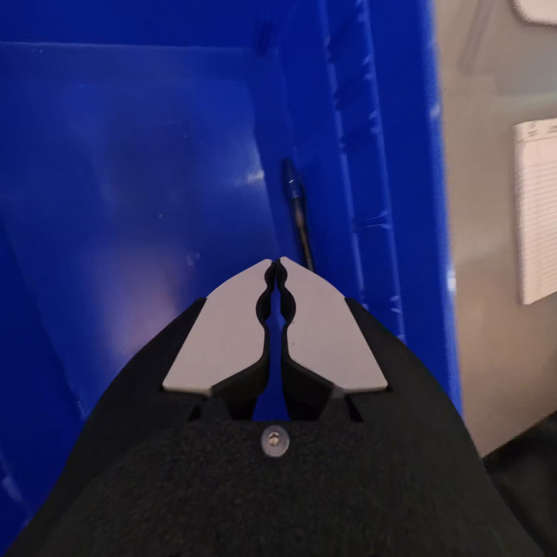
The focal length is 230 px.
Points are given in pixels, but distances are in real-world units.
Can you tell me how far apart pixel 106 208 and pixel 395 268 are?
0.18m

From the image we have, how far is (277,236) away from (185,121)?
0.10 meters

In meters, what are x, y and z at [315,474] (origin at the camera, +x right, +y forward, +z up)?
(0.007, 0.044, -0.037)

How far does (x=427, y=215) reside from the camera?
103 millimetres

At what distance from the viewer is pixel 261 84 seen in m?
0.17

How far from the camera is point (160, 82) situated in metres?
0.15

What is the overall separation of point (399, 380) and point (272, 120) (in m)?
0.18

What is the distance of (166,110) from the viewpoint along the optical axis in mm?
151

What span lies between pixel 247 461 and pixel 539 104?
43.1 cm

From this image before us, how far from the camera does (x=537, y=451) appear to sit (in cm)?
40.6

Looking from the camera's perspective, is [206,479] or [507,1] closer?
[206,479]

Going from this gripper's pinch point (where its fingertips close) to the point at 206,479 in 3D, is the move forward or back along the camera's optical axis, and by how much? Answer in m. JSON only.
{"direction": "back", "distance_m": 0.100}

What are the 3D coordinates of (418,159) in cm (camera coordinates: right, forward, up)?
(6.0, 10.0, 5.1)

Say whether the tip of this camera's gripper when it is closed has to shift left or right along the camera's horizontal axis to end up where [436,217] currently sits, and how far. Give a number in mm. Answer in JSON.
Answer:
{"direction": "right", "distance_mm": 69}

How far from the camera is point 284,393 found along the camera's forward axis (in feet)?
0.65

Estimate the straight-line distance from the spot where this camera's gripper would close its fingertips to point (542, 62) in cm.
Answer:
38.2

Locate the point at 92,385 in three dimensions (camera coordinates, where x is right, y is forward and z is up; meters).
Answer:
(-0.121, 0.153, -0.070)

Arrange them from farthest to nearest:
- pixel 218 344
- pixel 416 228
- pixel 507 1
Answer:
pixel 507 1, pixel 416 228, pixel 218 344

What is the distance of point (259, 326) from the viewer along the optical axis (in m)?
0.08

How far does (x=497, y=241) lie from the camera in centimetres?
26.4

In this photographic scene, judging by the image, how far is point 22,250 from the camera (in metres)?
0.14

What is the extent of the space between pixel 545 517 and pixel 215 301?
22.55 inches

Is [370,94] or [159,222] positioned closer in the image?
[370,94]

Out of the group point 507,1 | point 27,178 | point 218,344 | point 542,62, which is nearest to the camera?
point 218,344

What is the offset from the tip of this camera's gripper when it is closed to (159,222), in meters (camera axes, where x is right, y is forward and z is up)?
(-0.078, 0.014, 0.028)

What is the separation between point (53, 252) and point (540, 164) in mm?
469
